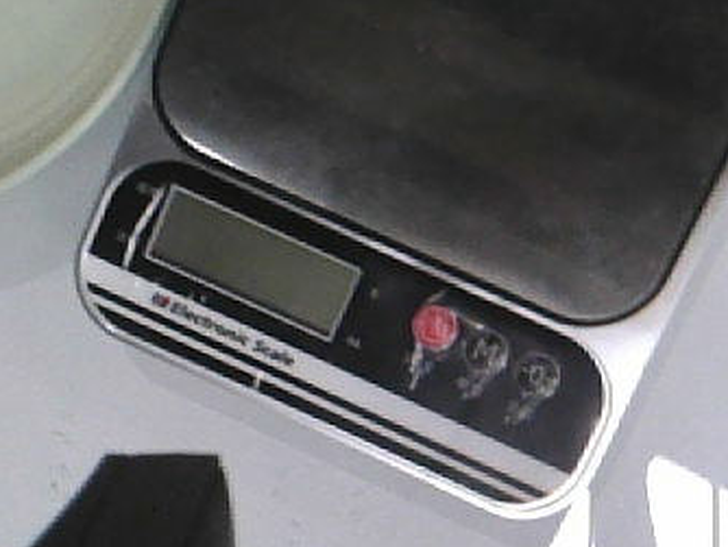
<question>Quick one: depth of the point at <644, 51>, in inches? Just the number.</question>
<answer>9.7</answer>
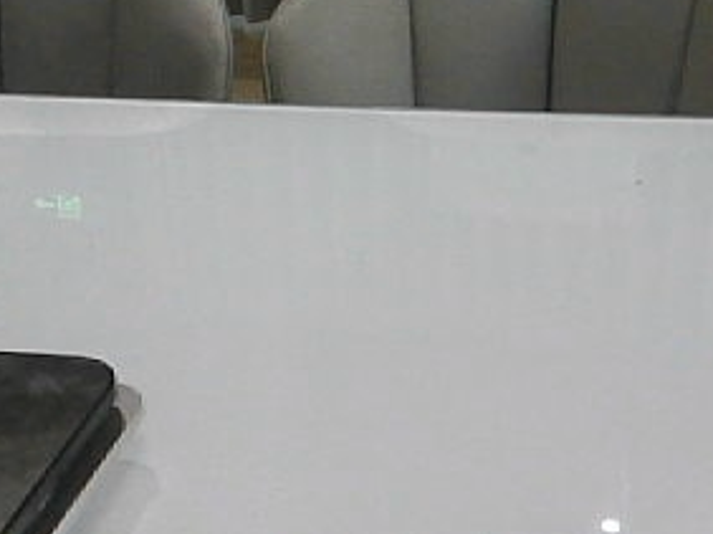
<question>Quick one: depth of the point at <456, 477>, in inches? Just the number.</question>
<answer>18.3</answer>
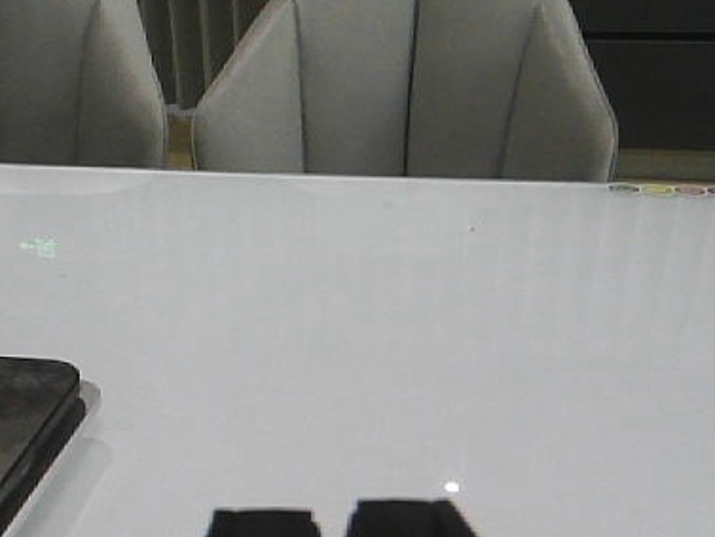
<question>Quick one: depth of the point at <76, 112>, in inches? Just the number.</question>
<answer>45.5</answer>
